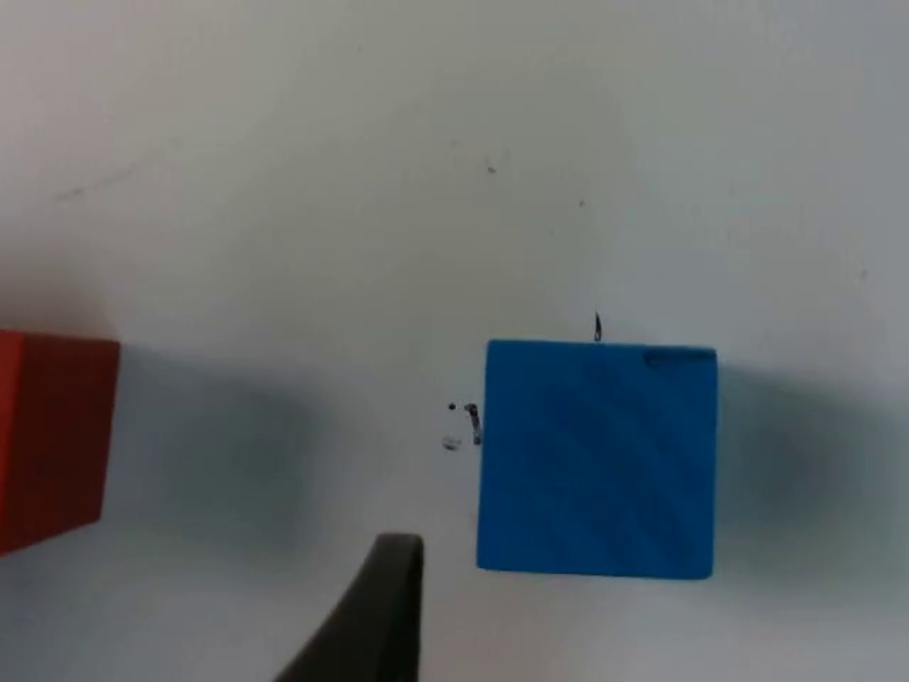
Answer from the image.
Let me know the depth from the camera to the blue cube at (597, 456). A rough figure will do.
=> 185 mm
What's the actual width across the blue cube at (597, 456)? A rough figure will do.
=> 49 mm
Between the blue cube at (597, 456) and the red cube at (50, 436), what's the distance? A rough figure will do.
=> 129 mm
